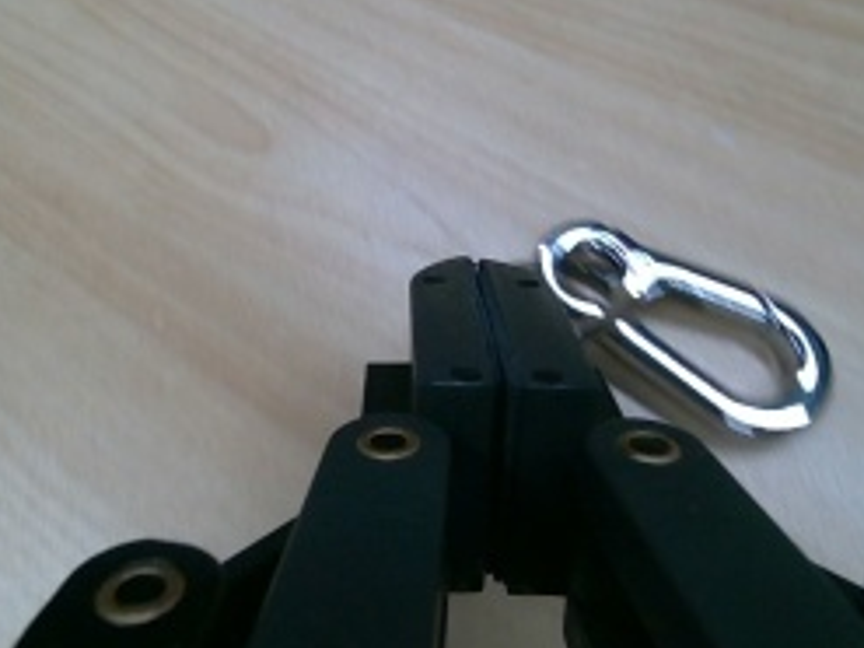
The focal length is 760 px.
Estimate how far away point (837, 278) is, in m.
0.126
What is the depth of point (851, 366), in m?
0.119
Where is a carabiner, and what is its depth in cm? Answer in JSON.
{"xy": [589, 257], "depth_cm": 13.1}
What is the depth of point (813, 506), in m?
0.110
